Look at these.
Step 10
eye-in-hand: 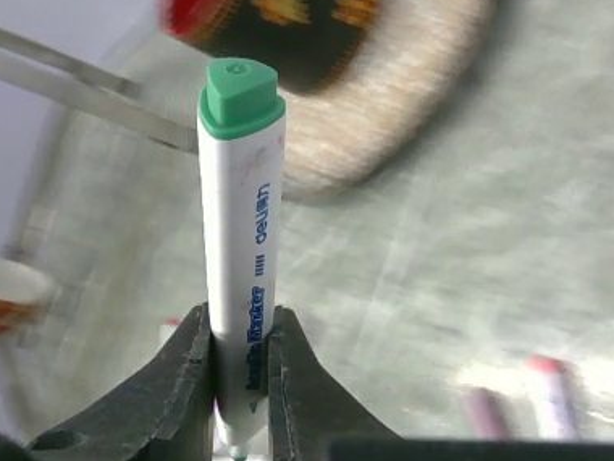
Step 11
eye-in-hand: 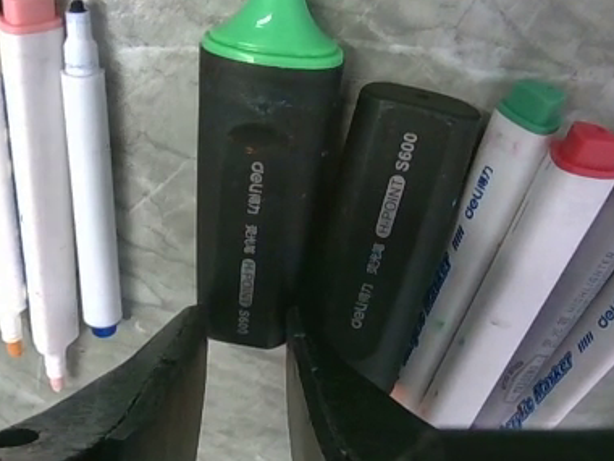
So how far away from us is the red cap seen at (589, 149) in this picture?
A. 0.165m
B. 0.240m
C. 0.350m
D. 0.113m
D.
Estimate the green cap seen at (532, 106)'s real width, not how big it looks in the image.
0.011m
